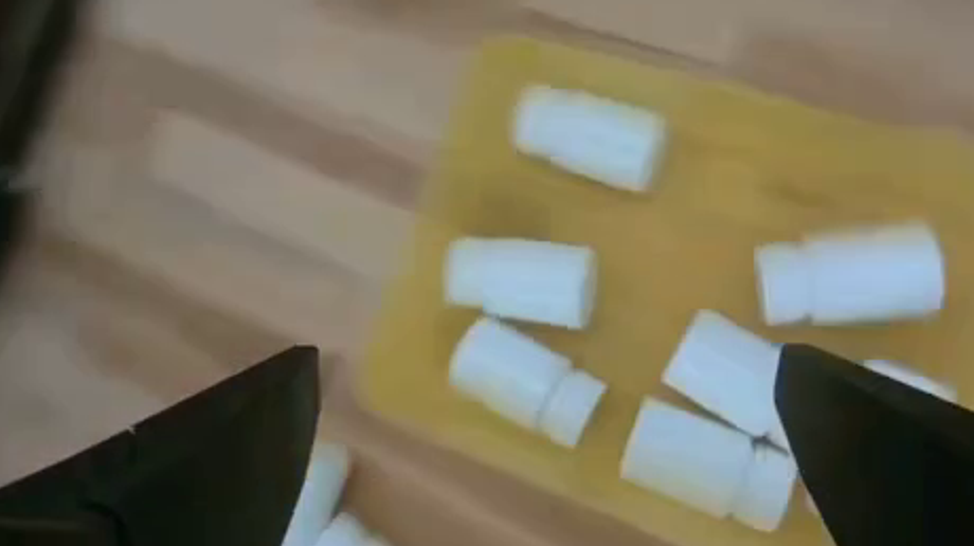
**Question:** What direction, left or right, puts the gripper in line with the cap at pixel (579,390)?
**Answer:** Right

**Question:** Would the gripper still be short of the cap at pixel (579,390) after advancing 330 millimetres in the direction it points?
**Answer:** No

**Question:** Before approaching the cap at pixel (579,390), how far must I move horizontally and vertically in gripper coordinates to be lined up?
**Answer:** Right by 32 millimetres and down by 114 millimetres

